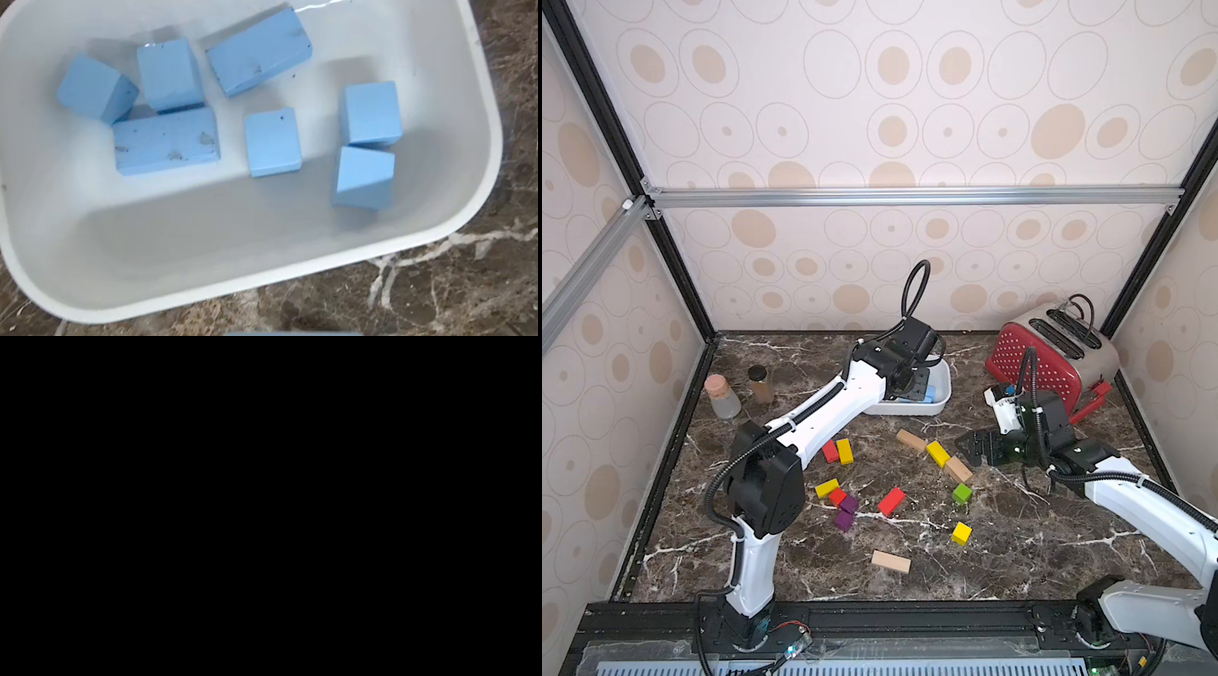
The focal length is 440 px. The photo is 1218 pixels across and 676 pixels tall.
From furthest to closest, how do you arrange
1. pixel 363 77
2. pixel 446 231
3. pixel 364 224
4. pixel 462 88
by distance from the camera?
pixel 363 77, pixel 364 224, pixel 462 88, pixel 446 231

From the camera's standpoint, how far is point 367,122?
240 millimetres

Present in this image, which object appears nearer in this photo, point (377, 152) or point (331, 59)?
point (377, 152)

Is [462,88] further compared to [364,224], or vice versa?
[364,224]

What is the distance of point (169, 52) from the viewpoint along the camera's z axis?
255 millimetres

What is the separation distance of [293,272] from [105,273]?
0.11 m

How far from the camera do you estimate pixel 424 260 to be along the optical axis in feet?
0.85

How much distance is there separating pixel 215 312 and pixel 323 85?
0.15 metres

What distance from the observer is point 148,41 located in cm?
28.3

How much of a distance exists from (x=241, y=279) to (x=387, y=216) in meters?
0.10

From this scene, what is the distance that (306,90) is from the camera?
276 mm

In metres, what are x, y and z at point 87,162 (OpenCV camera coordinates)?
(-0.112, -0.003, 0.279)

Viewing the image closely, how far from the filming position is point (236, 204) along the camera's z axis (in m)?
0.27

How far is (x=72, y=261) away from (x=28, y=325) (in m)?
0.07

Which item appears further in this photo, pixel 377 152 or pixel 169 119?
pixel 169 119

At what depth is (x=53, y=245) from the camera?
0.23 meters

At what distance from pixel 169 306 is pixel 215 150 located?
9.1cm

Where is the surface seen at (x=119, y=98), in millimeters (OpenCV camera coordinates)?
(-87, -38, 262)

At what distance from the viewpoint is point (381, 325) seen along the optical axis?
0.843 feet

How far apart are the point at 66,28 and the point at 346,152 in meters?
0.17

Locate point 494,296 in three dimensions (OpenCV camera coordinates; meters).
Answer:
(0.135, 0.072, 0.254)

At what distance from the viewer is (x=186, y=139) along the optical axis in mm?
262

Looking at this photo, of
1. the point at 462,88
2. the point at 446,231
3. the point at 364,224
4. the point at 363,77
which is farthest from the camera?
the point at 363,77
